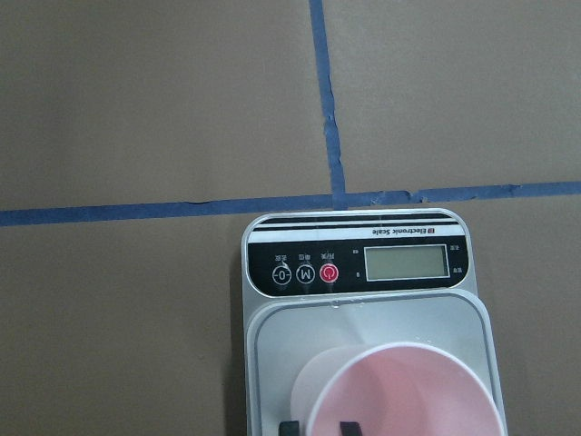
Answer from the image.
The actual distance between the cup @ (399, 391) and point (446, 405) is close to 1.0 inches.
The cup @ (399, 391) is at a depth of 8.9 inches.
From the lens, point (372, 242) is about 10.5 inches away.
The camera is separated from point (5, 389) by 9.8 inches.
